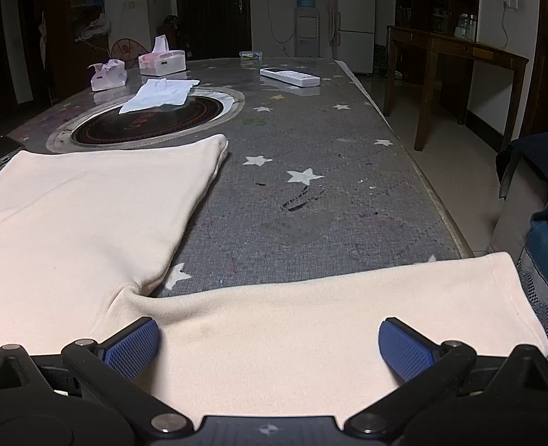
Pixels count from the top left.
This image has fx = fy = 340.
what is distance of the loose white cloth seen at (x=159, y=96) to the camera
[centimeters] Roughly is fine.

Roughly 55 centimetres

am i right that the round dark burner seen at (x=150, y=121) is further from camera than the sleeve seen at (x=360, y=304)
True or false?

True

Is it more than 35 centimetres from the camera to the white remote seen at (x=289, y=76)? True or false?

True

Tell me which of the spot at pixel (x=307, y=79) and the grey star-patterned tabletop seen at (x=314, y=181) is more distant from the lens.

The spot at pixel (x=307, y=79)

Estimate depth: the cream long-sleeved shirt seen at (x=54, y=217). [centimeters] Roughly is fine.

Roughly 23 centimetres

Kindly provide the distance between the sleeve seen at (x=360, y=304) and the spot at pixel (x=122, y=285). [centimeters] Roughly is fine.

Roughly 12 centimetres

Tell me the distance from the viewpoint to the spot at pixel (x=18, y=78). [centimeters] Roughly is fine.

Roughly 344 centimetres

